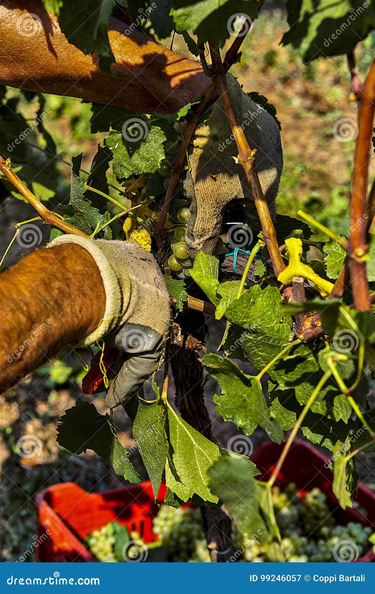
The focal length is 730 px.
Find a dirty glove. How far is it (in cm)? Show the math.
Pixel: (225, 172)
Endpoints: (194, 255), (251, 100)
Size in the image = √((251 - 194)² + (255 - 100)²) = 165 px
Real size ≈ 16.8 cm
Depth = focal length × real size / size in the image = 730 × 16.8 / 165 = 74.3 cm
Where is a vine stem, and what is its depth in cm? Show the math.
Pixel: (246, 162)
Endpoints: (208, 43), (290, 295)
Size in the image = √((290 - 208)² + (295 - 43)²) = 265 px
Real size ≈ 24.1 cm
Depth = focal length × real size / size in the image = 730 × 24.1 / 265 = 66.4 cm
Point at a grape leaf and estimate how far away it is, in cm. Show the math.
Pixel: (189, 459)
Endpoints: (169, 404), (205, 501)
Size in the image = √((205 - 169)² + (501 - 404)²) = 103 px
Real size ≈ 10.5 cm
Depth = focal length × real size / size in the image = 730 × 10.5 / 103 = 74.4 cm
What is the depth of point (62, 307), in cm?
61.0
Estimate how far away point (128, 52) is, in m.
0.711
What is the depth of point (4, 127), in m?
1.080
